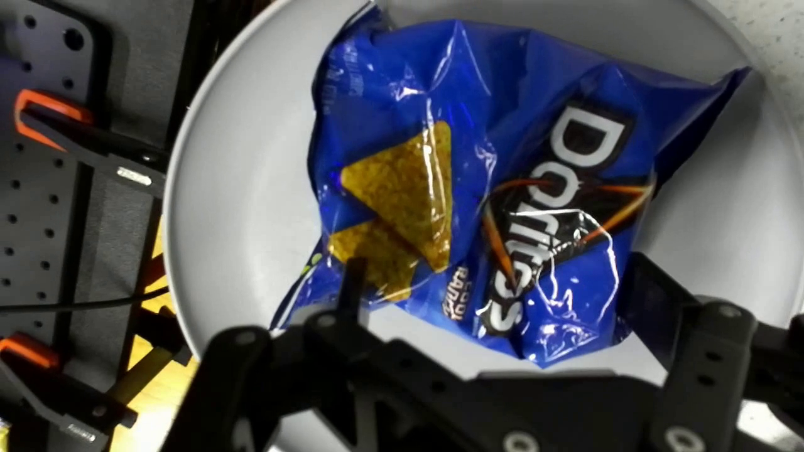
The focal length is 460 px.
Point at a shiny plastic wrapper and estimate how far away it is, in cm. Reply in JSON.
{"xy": [504, 140], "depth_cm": 14.9}
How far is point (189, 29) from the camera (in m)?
0.269
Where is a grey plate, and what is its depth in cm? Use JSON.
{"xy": [724, 220], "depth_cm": 18.7}
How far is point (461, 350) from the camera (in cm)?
22.3
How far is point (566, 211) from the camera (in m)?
0.155
